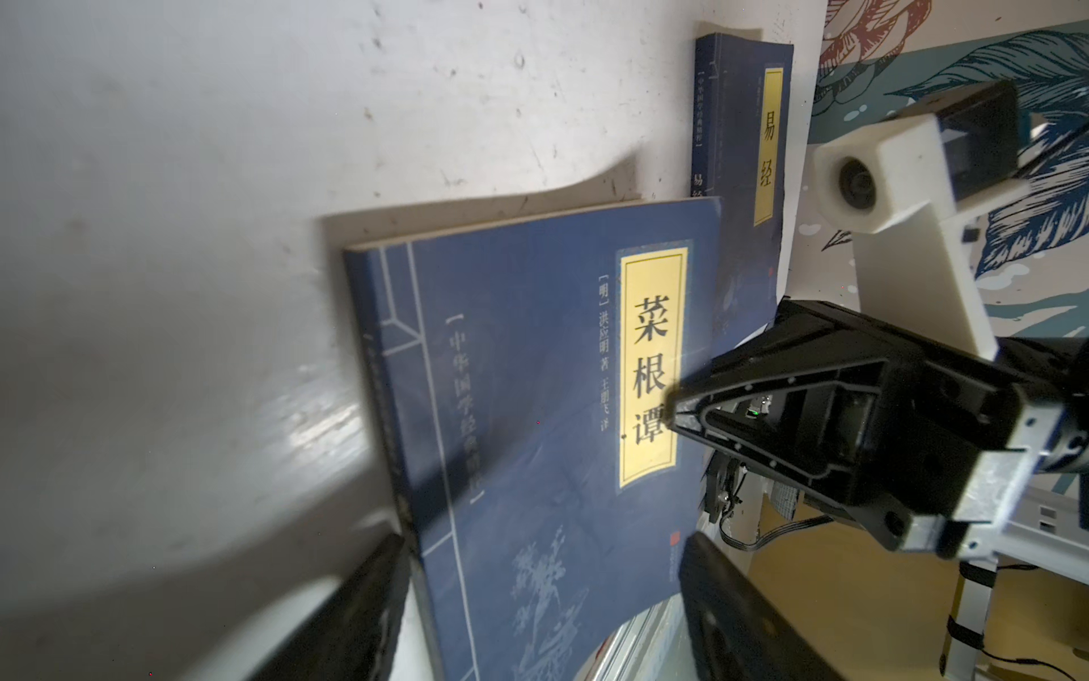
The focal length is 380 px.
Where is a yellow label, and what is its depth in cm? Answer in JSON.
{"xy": [652, 273], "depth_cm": 14.1}
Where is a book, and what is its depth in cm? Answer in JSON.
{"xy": [535, 330], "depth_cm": 10.7}
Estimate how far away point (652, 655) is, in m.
0.30
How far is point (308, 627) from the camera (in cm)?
6.6
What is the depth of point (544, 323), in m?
0.11
